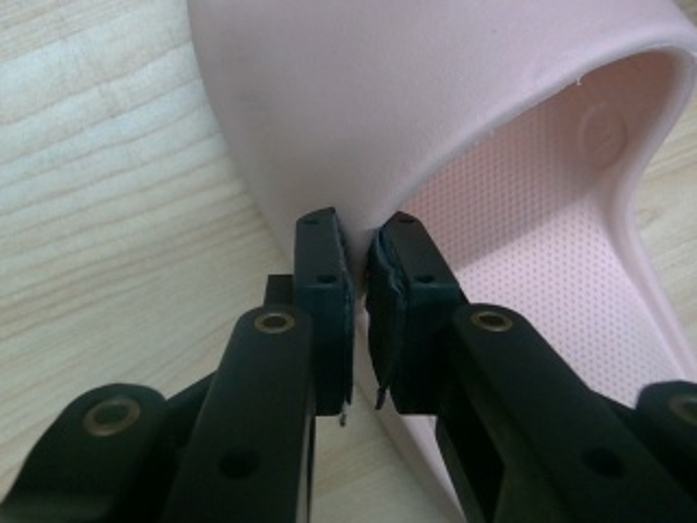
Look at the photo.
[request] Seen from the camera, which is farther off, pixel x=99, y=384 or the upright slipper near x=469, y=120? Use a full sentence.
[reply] Measured from the camera, the farther of pixel x=99, y=384 and the upright slipper near x=469, y=120 is pixel x=99, y=384.
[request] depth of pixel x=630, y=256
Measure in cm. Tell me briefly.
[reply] The camera sees pixel x=630, y=256 at a depth of 17.4 cm.
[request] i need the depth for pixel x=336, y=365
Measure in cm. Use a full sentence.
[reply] From the viewpoint of this photo, pixel x=336, y=365 is 8.4 cm away.
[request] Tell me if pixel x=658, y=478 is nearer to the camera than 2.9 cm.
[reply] No
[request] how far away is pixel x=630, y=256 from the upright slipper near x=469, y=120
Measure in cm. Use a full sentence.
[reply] The Euclidean distance from the upright slipper near x=469, y=120 to pixel x=630, y=256 measures 11.2 cm.
